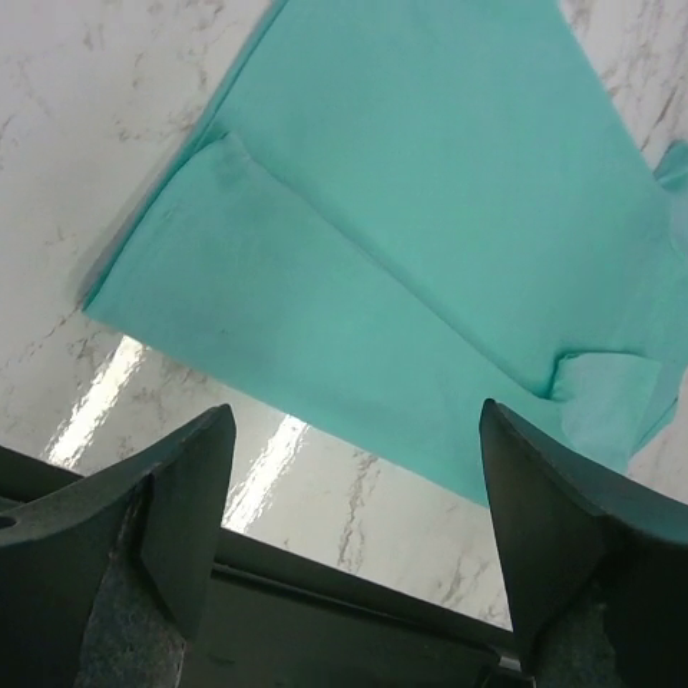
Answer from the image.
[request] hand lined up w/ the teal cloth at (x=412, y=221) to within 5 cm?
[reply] No
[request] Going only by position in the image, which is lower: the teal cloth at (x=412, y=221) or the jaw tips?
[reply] The jaw tips
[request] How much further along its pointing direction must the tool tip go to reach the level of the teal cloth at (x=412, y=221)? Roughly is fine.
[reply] About 22 cm
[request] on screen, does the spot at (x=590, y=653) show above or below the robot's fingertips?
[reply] Below
